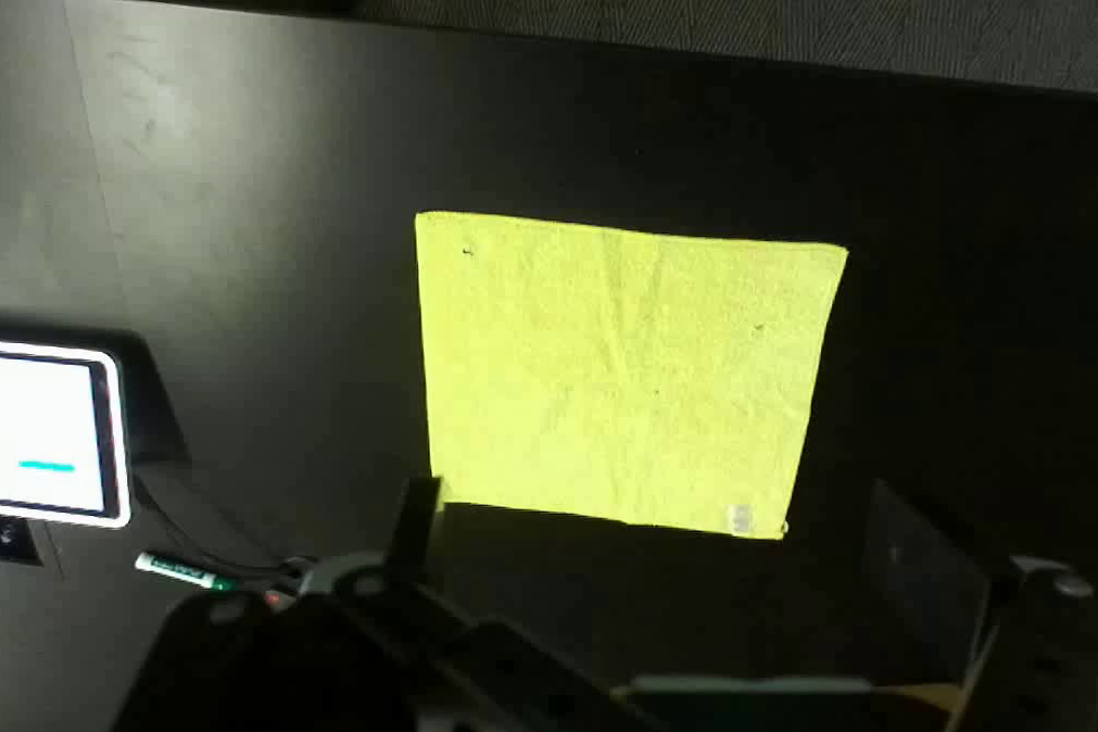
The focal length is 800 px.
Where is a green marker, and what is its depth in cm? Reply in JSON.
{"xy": [150, 563], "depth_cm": 100.2}
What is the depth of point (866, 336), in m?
0.70
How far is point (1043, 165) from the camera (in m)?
0.60
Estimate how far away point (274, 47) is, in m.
0.64
